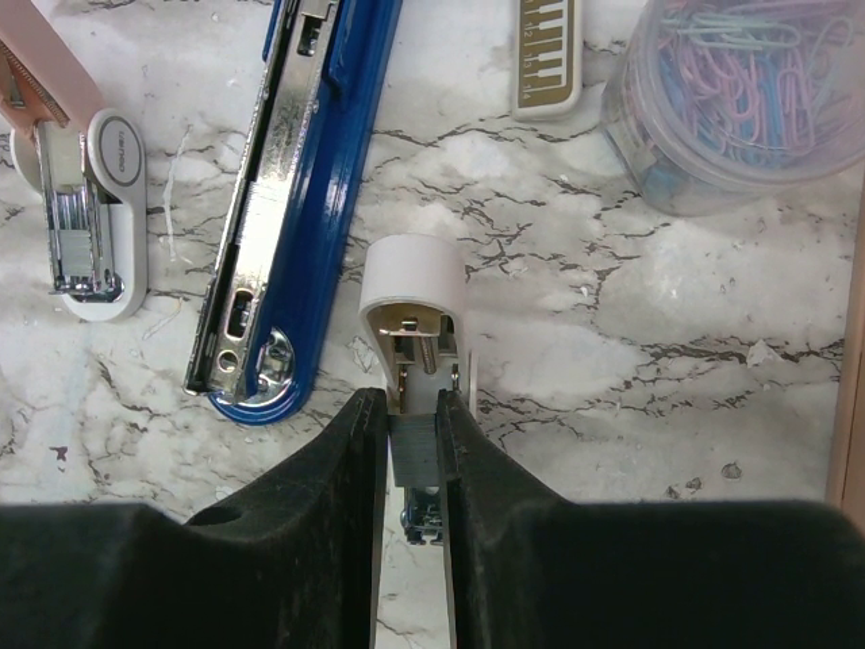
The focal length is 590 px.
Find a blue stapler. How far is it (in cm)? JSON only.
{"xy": [262, 321], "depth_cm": 16.6}
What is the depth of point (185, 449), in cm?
19.9
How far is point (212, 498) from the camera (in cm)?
20.0
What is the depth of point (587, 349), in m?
0.183
